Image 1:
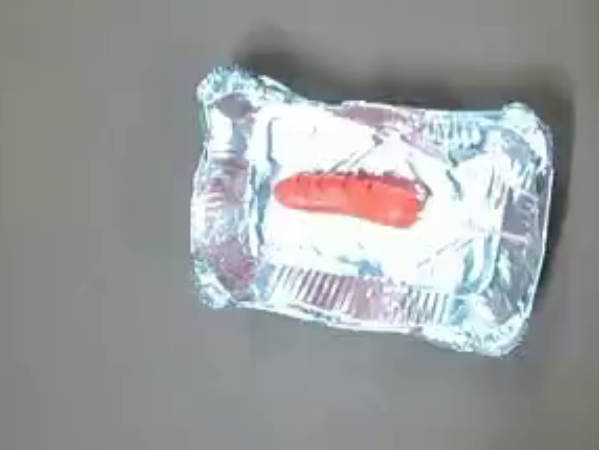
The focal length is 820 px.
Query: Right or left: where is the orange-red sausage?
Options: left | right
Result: right
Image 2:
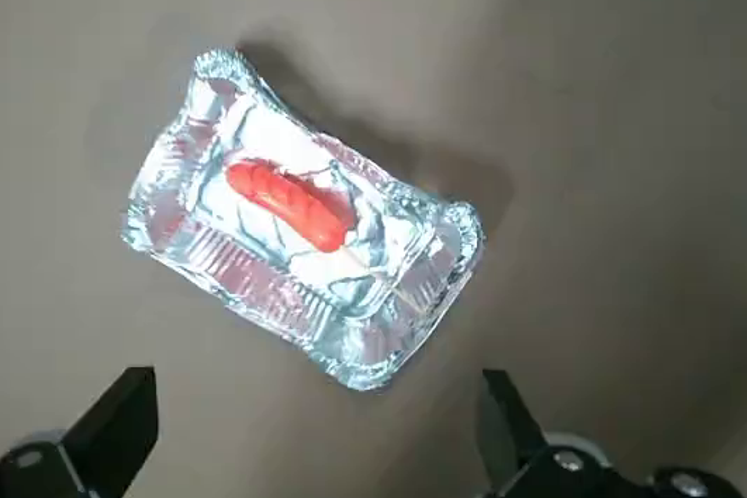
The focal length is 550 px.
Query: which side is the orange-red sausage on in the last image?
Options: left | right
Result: left
